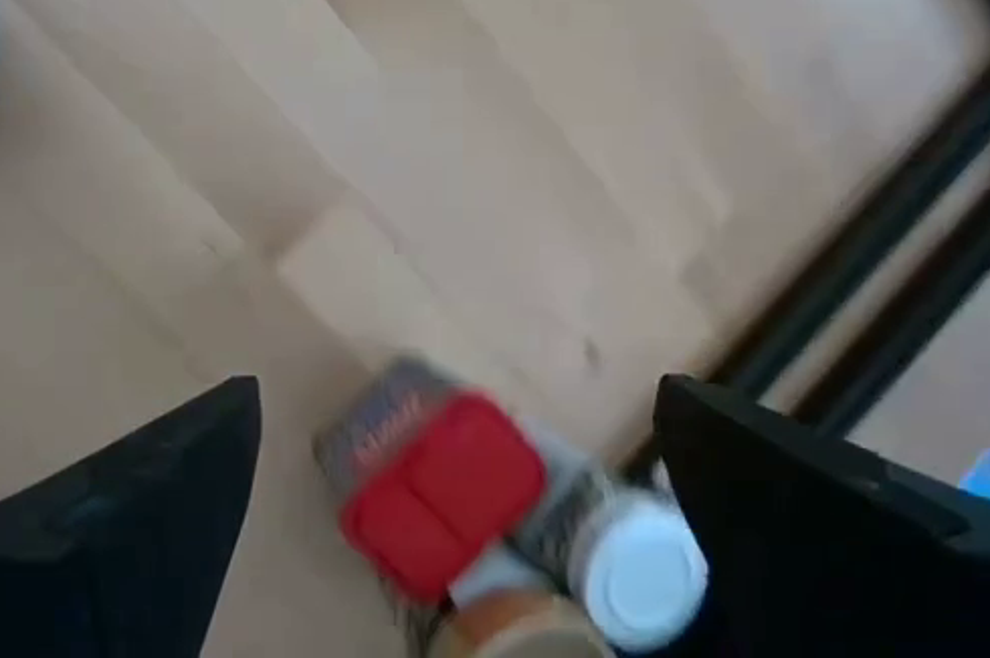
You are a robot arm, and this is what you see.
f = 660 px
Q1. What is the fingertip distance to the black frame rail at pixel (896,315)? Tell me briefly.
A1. About 34.5 cm from the black frame rail at pixel (896,315).

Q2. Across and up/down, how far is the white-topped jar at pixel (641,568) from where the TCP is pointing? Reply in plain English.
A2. 6.7 cm to the right and 10.5 cm down in the gripper frame.

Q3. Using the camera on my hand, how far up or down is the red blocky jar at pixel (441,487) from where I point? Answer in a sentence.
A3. The red blocky jar at pixel (441,487) is 7.9 cm down.

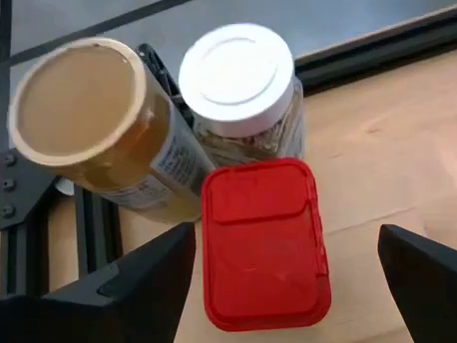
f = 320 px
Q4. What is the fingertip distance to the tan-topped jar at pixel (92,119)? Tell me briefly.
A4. About 8.5 cm from the tan-topped jar at pixel (92,119).

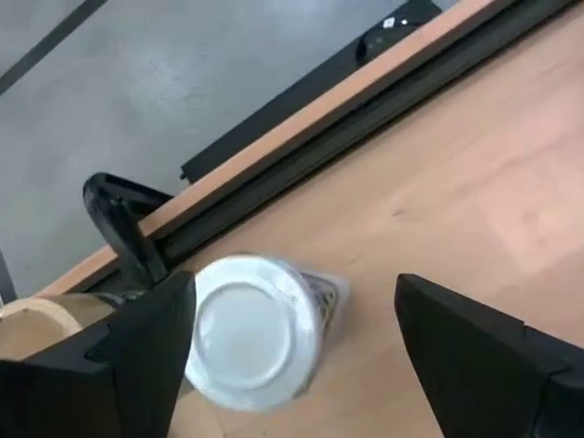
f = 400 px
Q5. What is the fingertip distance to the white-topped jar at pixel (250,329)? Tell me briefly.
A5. About 1.7 cm from the white-topped jar at pixel (250,329).

